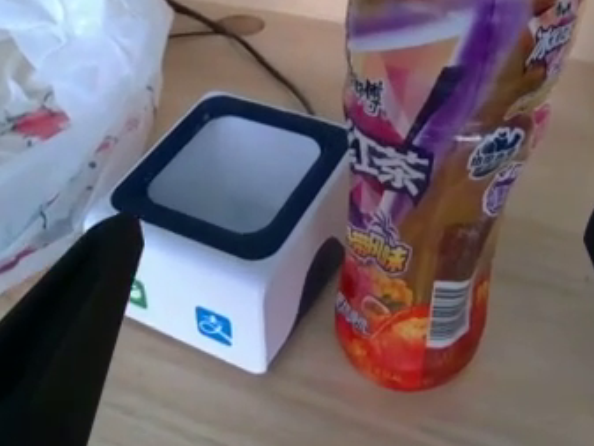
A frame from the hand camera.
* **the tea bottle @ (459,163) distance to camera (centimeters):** 16
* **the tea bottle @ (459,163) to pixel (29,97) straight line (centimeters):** 37
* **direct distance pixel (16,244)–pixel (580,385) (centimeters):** 28
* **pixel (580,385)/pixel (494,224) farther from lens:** pixel (580,385)
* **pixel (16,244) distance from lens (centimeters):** 30
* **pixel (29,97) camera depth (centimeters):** 44
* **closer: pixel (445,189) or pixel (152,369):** pixel (445,189)
